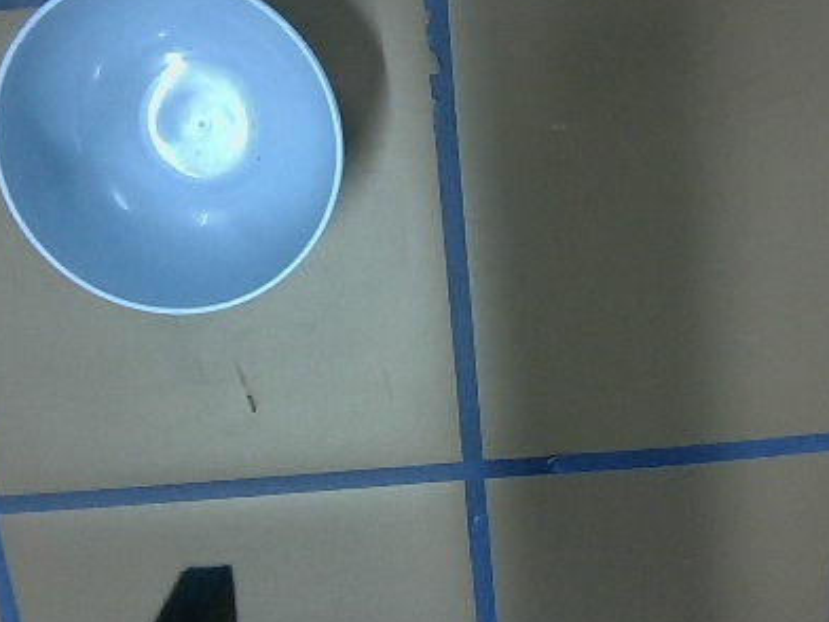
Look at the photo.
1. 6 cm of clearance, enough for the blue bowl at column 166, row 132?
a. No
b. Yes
a
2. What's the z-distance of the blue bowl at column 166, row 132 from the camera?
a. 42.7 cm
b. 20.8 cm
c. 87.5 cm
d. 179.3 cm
a
